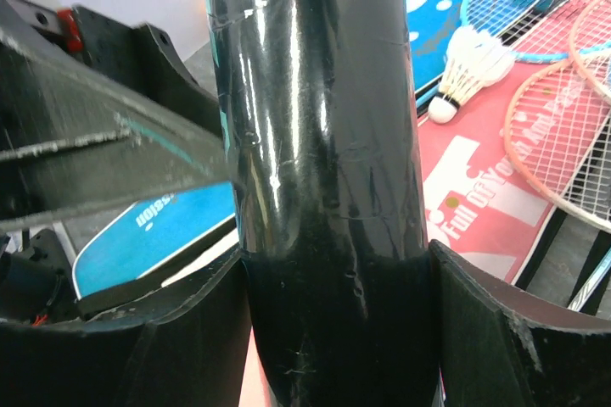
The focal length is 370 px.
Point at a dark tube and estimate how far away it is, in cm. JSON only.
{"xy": [312, 55], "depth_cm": 9.6}
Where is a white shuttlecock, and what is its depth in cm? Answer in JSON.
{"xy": [479, 59], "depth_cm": 33.1}
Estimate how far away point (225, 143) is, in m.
0.11
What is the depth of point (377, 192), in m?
0.10
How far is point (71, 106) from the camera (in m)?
0.12
